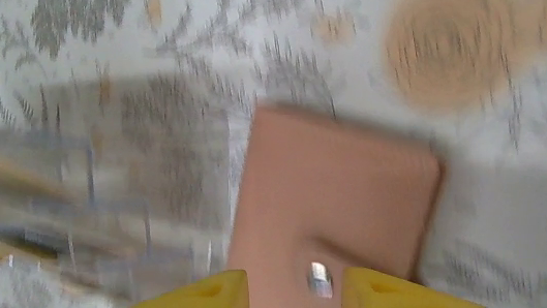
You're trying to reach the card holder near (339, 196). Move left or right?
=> right
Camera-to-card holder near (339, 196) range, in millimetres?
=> 141
